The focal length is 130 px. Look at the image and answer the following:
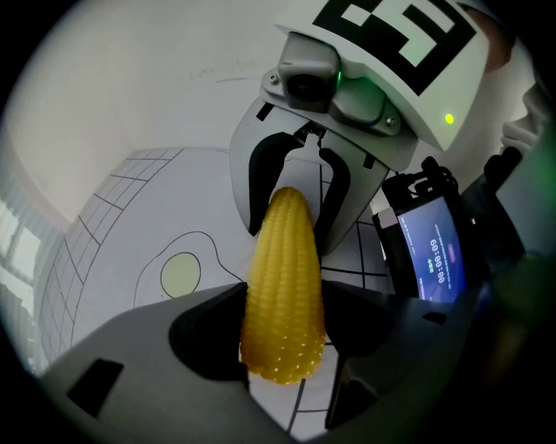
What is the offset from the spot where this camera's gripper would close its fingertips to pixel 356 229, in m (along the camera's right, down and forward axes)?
(0.087, -0.042, 0.039)

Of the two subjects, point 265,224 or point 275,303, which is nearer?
point 275,303

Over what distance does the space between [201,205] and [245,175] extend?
0.09 m

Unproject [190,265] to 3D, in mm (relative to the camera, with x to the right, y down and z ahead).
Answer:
(-85, 44, 108)

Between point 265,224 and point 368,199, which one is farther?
point 265,224

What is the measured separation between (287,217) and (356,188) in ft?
0.18

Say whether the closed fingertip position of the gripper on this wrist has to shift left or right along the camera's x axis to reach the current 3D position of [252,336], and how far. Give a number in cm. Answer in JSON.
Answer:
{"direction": "left", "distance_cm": 2.2}

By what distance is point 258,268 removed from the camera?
8.3 centimetres

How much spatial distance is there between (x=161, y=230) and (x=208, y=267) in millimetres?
83

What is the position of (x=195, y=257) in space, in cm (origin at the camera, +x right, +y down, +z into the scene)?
(-8.2, 3.6, 11.2)

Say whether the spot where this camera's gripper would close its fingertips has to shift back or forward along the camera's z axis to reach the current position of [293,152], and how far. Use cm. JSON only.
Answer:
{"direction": "forward", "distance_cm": 11.3}

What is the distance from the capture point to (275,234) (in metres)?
0.10

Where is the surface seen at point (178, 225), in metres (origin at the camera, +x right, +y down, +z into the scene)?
(-0.117, 0.007, 0.129)

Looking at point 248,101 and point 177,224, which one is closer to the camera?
point 177,224

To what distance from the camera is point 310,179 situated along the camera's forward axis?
0.20 metres

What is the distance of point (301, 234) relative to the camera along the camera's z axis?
9.8 centimetres

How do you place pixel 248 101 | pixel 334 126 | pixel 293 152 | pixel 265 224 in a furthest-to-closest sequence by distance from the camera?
pixel 293 152
pixel 248 101
pixel 265 224
pixel 334 126

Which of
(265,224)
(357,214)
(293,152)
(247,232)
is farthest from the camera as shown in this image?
(293,152)

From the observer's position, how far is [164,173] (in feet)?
0.60

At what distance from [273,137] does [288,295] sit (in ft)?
0.31

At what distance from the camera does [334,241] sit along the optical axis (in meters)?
0.10

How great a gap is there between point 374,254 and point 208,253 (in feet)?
0.59

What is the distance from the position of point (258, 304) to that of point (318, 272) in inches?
1.80

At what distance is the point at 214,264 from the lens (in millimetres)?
111

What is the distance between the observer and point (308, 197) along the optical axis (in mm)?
174

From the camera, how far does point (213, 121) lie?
19.1cm

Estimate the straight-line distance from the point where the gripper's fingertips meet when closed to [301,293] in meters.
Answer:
0.04
